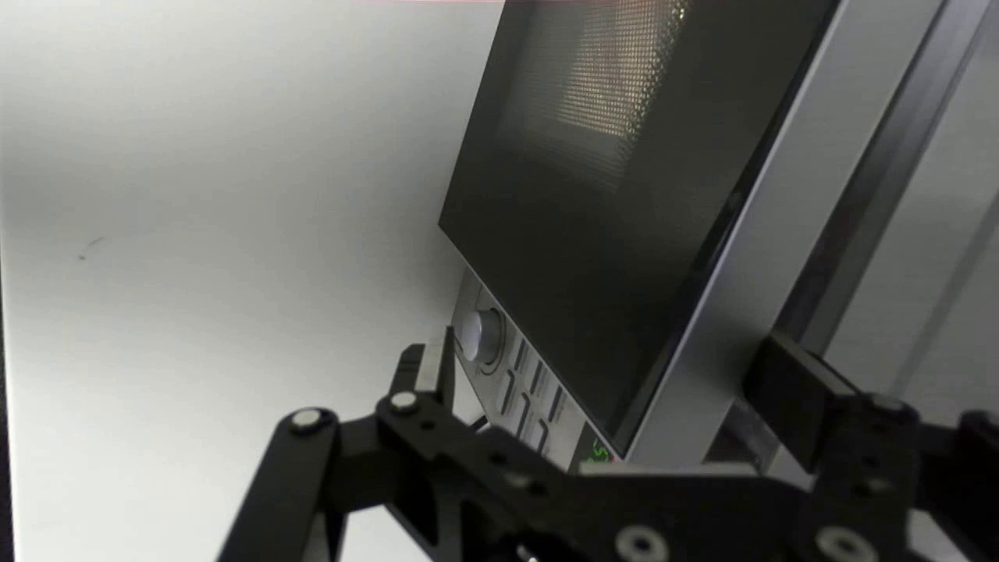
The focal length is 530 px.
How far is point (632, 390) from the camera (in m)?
0.15
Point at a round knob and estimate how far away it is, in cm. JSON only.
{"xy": [480, 334], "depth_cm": 30.1}
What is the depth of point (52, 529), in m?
0.37
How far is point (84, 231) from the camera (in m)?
0.31
